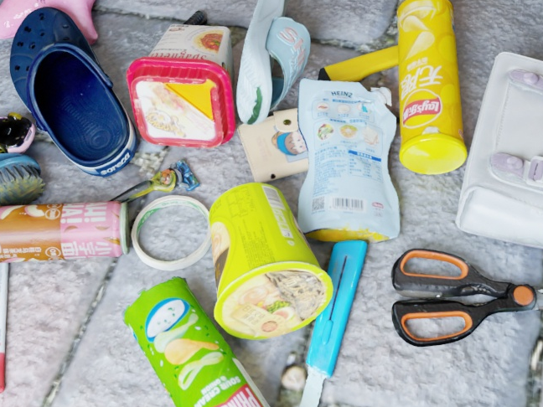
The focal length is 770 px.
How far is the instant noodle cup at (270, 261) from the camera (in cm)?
74.5
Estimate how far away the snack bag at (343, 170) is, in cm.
82.9
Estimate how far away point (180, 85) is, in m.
0.827
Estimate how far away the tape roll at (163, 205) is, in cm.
81.1
